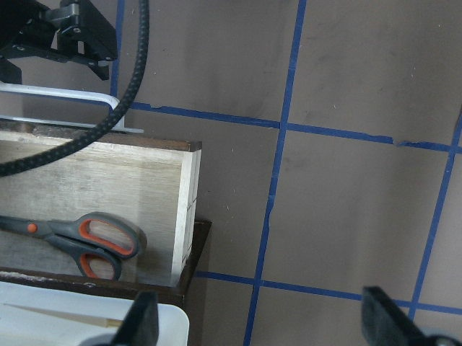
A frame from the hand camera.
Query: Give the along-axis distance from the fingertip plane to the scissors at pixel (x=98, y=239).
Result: 20.4 centimeters
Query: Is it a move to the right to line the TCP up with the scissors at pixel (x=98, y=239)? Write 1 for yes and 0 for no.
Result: 0
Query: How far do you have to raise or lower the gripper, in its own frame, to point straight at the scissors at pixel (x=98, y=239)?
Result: down 3.6 centimeters
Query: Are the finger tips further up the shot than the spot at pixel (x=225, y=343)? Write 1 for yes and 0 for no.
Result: 1
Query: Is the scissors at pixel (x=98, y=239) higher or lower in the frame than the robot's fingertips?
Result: higher
